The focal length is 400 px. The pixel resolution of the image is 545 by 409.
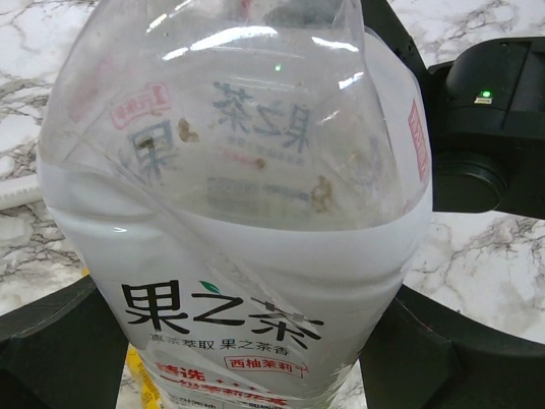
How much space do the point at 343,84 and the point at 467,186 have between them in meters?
0.14

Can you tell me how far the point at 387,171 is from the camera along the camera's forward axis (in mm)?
75

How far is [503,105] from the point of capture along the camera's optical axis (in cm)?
18.1

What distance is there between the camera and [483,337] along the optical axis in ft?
0.25

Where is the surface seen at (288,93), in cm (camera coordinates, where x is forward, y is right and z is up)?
(7.2, 0.3, 2.0)

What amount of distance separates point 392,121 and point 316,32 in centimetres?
2.3

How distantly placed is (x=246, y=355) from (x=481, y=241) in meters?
0.42

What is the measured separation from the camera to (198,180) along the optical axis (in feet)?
0.23

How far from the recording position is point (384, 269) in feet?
0.26

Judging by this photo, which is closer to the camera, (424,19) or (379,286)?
(379,286)

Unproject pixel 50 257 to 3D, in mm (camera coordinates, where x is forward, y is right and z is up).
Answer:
(368, -210, -50)

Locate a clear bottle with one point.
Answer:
[238,198]

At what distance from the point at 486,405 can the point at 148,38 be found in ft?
0.28

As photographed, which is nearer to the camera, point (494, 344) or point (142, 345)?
point (494, 344)

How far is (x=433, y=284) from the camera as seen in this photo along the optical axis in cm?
41.9

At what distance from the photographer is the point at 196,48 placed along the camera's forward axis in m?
0.07

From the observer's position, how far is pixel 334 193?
0.07 metres

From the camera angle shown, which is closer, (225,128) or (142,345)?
(225,128)
